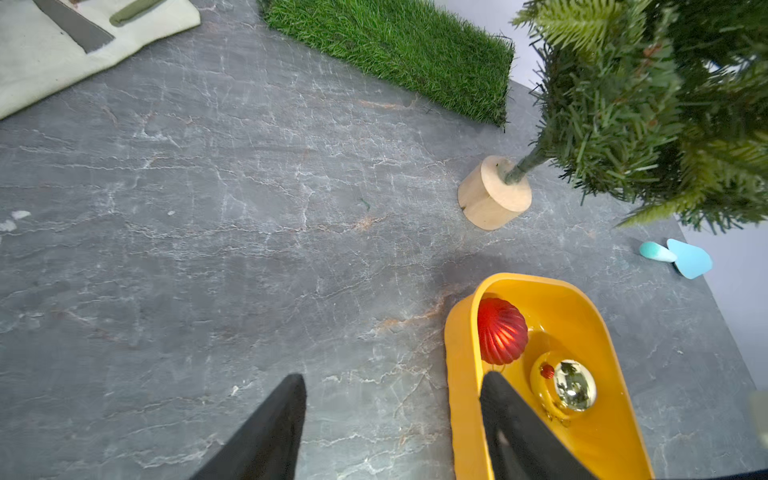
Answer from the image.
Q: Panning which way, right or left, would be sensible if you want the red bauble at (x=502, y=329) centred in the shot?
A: Right
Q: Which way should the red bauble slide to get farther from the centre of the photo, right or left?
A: Right
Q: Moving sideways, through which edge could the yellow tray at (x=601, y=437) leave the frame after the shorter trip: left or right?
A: Right
